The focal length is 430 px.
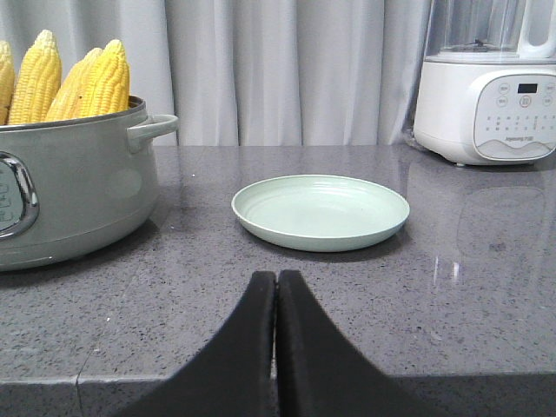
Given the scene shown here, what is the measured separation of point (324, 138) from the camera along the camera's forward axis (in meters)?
0.89

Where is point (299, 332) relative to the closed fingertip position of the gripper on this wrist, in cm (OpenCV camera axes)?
(0.4, -0.3, -3.5)

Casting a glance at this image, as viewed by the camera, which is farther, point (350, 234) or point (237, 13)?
point (237, 13)

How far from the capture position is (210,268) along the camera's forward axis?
405 millimetres

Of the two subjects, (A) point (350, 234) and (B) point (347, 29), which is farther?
(B) point (347, 29)

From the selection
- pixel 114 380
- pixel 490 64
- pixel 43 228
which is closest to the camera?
pixel 114 380

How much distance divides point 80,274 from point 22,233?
0.06m

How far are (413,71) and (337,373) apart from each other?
848 mm

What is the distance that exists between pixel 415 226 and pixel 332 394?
1.512 feet

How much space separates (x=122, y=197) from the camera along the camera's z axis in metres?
0.41

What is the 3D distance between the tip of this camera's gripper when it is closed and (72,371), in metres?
0.23

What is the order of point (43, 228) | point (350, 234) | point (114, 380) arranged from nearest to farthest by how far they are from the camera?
point (114, 380)
point (43, 228)
point (350, 234)

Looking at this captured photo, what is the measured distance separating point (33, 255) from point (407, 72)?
2.360ft

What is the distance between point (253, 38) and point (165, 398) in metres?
0.83

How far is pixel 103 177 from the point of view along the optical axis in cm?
39.2

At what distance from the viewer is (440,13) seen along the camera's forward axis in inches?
31.54

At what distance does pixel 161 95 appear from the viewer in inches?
33.05

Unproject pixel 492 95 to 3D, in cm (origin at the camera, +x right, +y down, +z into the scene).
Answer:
(32.0, -15.2, 65.1)

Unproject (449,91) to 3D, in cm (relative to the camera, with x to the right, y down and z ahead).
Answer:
(27.5, -16.9, 69.6)

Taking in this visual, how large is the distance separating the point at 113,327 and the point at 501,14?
74.3cm

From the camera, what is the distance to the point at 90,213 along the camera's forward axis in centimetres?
38.7

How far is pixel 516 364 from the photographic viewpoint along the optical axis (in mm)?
289

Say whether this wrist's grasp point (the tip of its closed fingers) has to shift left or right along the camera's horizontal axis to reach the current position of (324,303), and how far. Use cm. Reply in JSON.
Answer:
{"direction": "right", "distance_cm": 3.8}

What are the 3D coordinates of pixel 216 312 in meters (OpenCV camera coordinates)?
(-0.048, 0.092, 0.342)

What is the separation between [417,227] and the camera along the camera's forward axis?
0.50 metres

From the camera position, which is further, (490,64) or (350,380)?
(490,64)

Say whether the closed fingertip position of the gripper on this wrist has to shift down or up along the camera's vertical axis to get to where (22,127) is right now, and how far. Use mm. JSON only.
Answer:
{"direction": "up", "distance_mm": 85}
